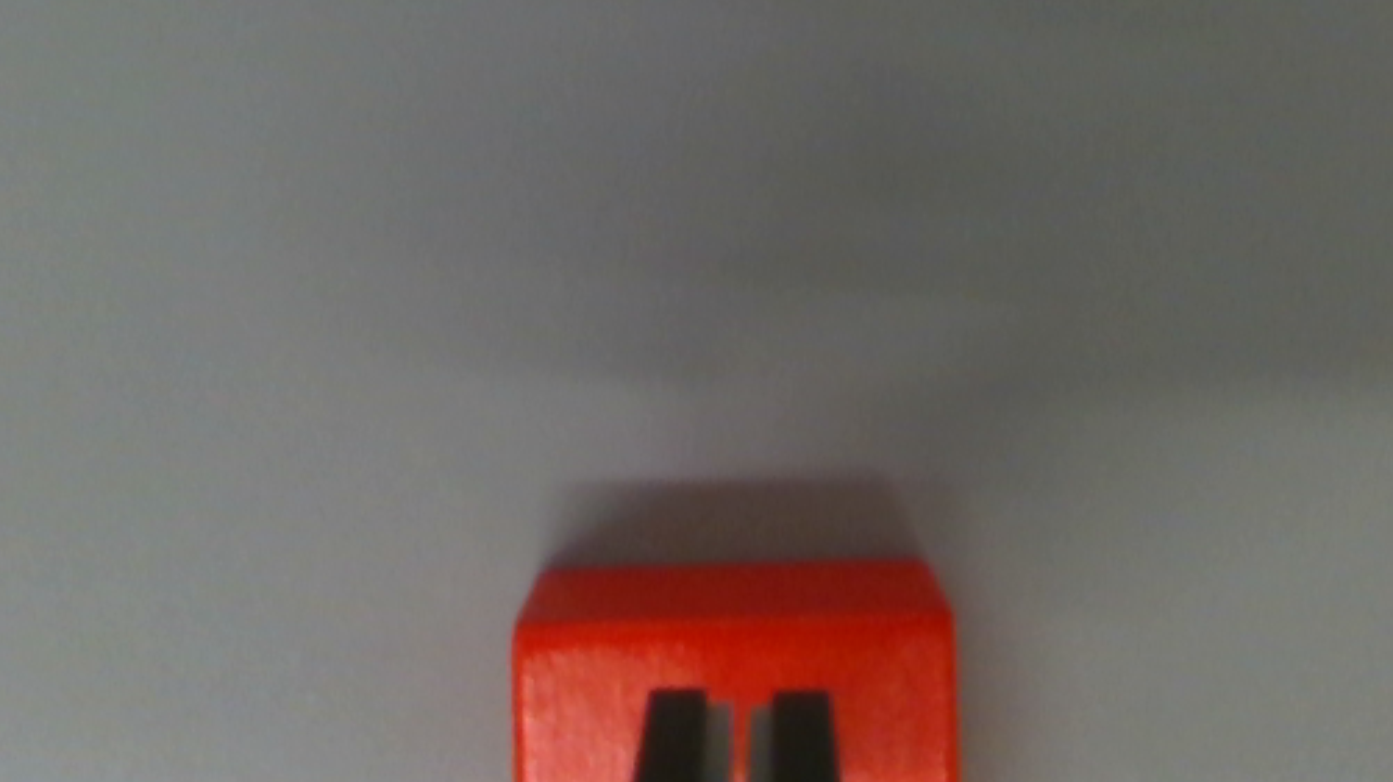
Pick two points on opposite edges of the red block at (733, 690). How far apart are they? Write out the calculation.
Actual span ~ 4.3 cm
Edge pixels: (515, 690), (955, 690)
Span in pixels = 955 - 515 = 440 px
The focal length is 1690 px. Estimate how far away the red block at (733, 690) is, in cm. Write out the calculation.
Depth = focal length * actual span / span in pixels = 1690 * 4.3 / 440 = 16.5 cm
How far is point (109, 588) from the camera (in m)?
0.189
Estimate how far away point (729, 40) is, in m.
0.189
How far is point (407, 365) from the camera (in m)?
0.189
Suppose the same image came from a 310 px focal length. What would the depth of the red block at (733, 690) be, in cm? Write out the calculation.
Depth = focal length * actual span / span in pixels = 310 * 4.3 / 440 = 3.0 cm
